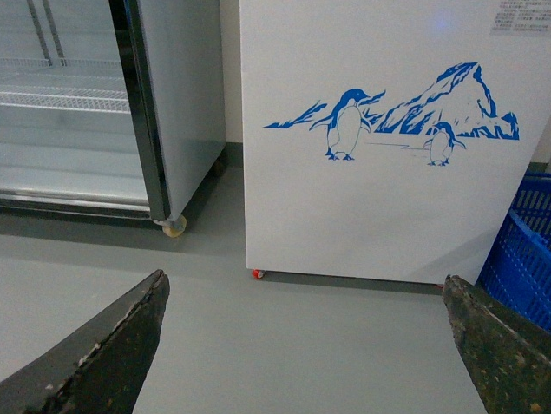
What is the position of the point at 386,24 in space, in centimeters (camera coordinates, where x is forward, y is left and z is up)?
(51.5, -16.5, 27.1)

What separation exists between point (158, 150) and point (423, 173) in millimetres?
527

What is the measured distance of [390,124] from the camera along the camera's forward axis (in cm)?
58.4

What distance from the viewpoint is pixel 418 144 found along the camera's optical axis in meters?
0.60

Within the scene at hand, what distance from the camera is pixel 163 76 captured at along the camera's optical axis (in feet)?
2.30

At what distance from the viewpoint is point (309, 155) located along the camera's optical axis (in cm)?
63.0

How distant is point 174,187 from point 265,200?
0.25 m

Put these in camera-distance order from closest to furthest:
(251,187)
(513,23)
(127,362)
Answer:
1. (127,362)
2. (513,23)
3. (251,187)

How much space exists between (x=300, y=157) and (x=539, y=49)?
38.9cm

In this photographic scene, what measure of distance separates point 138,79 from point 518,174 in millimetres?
709

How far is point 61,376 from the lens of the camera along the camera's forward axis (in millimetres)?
60

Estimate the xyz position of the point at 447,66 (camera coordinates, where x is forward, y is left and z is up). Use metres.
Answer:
(0.530, -0.263, 0.215)

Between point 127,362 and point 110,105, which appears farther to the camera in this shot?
point 110,105

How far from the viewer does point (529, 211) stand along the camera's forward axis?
2.750ft

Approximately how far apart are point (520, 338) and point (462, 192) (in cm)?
63.8

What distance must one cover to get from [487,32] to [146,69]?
0.57m

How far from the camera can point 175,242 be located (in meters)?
0.92

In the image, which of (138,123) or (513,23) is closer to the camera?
(513,23)

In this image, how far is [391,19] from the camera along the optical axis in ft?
1.68

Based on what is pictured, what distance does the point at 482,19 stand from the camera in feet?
1.63

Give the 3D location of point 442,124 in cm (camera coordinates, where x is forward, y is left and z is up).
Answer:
(57.4, -27.8, 13.7)

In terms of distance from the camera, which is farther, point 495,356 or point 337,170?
point 337,170

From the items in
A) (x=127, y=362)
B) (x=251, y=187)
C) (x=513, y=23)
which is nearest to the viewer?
(x=127, y=362)
